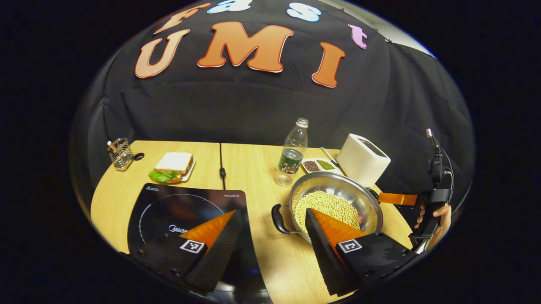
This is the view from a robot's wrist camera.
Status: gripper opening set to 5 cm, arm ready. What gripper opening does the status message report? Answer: 5 cm
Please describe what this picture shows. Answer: A fisheye view shows two gripper fingers over a wooden table with kitchen items and food, in front of a black curtain decorated with colorful letters.
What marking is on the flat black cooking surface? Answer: It has a thin, pale circular line and a white brand name printed on it.
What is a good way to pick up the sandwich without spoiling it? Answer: Grip it gently, keeping it level
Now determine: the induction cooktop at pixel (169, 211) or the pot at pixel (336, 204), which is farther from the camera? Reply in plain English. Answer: Given the induction cooktop at pixel (169, 211) and the pot at pixel (336, 204), the farther one from the lens is the pot.
